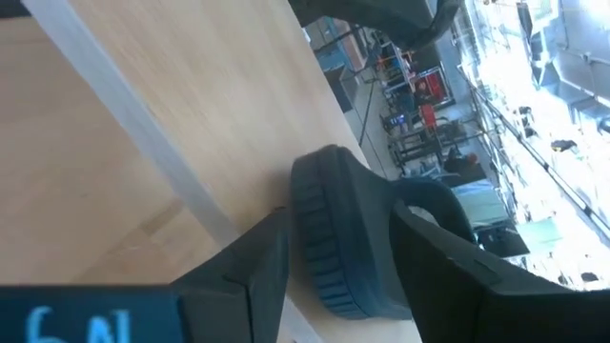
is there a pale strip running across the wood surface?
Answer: Yes, a pale strip runs diagonally across it.
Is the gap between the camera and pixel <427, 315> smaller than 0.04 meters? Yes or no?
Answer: no
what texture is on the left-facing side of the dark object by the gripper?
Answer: It has a row of ridges or grooves along that side.
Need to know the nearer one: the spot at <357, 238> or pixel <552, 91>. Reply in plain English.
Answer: The spot at <357, 238> is nearer the lens.
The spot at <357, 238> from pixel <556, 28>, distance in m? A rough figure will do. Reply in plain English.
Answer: Roughly 5.11 meters in a straight line.
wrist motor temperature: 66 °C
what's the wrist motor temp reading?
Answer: The wrist motor is reading 66 °C.
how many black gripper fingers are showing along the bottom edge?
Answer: Two black gripper fingers are showing.
